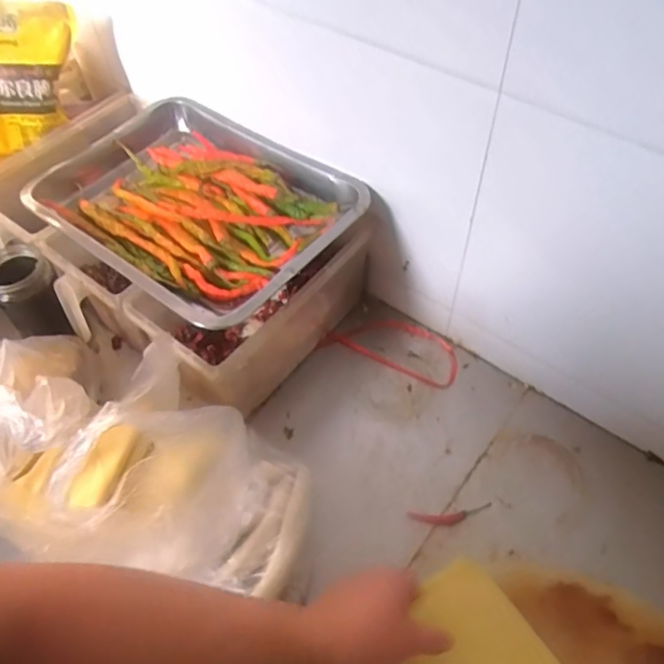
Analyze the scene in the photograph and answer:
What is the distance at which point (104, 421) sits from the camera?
1.353 feet

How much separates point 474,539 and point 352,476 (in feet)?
0.477

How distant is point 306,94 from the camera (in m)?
1.219

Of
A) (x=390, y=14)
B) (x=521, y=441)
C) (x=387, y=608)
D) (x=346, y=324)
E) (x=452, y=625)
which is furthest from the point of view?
(x=390, y=14)

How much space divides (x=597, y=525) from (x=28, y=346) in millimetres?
651

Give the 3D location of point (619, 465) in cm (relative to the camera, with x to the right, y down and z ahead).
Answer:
(32.5, 15.1, 65.2)

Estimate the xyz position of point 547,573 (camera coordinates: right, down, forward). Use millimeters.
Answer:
(214, 240, 573)

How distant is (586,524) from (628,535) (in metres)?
0.043

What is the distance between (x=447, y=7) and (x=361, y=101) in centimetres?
27.9

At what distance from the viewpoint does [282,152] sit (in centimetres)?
70.6

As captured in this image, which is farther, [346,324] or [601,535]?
[346,324]

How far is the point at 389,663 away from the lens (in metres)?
0.459

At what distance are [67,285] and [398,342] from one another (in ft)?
1.341

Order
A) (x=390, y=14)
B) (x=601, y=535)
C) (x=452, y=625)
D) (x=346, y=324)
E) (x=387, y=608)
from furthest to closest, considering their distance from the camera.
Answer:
(x=390, y=14), (x=346, y=324), (x=601, y=535), (x=452, y=625), (x=387, y=608)

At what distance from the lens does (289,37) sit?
108.7cm

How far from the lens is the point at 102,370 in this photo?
27.09 inches

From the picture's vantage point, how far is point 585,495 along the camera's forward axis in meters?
0.621

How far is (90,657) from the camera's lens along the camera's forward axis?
0.347m

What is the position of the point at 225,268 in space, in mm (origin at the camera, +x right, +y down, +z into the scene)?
(-117, -70, 631)

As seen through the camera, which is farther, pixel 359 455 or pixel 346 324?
pixel 346 324

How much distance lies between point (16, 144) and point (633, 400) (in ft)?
2.844

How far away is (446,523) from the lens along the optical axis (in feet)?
2.047
